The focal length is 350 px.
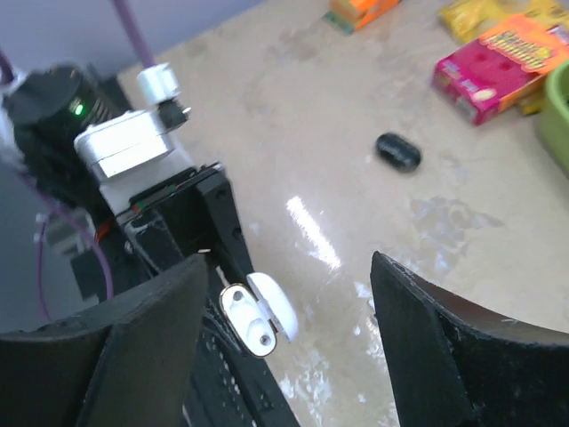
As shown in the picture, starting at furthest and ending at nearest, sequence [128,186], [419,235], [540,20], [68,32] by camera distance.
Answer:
[68,32] → [540,20] → [419,235] → [128,186]

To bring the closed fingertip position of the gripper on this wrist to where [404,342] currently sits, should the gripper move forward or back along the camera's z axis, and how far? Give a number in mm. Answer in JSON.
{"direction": "back", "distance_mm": 46}

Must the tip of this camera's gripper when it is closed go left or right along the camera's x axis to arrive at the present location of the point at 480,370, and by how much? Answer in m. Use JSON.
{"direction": "right", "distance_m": 0.035}

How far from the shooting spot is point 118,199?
216 millimetres

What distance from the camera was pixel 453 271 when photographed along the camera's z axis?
418mm

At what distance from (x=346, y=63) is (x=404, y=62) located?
9.4cm

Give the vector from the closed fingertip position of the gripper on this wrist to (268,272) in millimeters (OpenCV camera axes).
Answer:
(-27, 50, 294)

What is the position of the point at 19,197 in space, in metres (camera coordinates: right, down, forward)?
(-0.414, -0.033, 0.525)

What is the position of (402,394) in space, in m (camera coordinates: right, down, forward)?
(0.034, 0.053, 0.106)

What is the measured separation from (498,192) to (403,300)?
42.5 cm

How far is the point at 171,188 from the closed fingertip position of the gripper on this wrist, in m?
0.118

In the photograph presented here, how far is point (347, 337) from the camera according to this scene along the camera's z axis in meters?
0.402

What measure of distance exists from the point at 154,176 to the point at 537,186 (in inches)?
18.39

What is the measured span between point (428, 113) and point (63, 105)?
465mm

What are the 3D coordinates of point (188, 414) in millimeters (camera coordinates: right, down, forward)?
(-114, 214, 380)

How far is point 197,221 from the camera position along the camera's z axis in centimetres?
25.4

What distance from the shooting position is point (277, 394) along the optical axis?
0.387 m

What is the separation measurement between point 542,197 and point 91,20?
0.727 m

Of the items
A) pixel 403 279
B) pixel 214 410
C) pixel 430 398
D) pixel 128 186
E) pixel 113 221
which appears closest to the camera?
pixel 430 398

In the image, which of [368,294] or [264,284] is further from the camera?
[368,294]

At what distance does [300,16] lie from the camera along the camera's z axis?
0.634m

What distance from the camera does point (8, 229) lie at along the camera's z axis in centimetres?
50.2

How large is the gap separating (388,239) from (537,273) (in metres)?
0.175

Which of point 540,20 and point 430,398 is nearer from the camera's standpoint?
point 430,398

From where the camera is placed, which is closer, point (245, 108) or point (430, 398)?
point (430, 398)

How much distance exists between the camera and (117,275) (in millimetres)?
450

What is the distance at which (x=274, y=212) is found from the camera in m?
0.477
